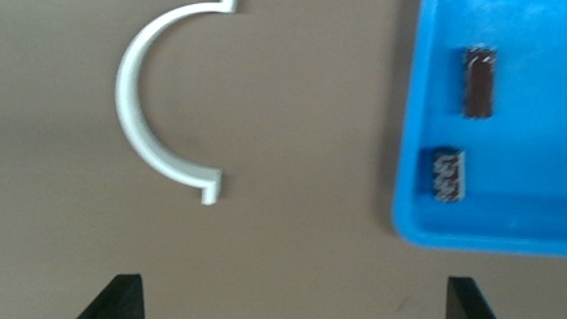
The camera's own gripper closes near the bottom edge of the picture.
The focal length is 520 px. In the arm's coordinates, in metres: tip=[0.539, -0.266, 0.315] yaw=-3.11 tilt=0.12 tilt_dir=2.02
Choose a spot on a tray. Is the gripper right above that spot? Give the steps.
Tray: at (535, 235)
Where the gripper would land: (298, 108)
Gap right in the image ~ 0.224 m
Gap up in the image ~ -0.127 m
Image right, in the arm's axes = (cos(yaw), sin(yaw)) = (cos(-3.11), sin(-3.11)) = (-1.000, -0.032)
Image up, in the arm's axes = (-sin(yaw), cos(yaw)) = (0.032, -1.000)
Move = gap right * image right + gap up * image up = 0.224 * (-1.000, -0.032) + (-0.127) * (0.032, -1.000) = (-0.228, 0.120) m
Goal = tip + move = (0.539, -0.266) + (-0.228, 0.120) = (0.311, -0.146) m
Distance to move = sqrt((-0.228)**2 + 0.120**2) = 0.258 m
Lined up (within 0.02 m)? 0.258 >= 0.02, so no
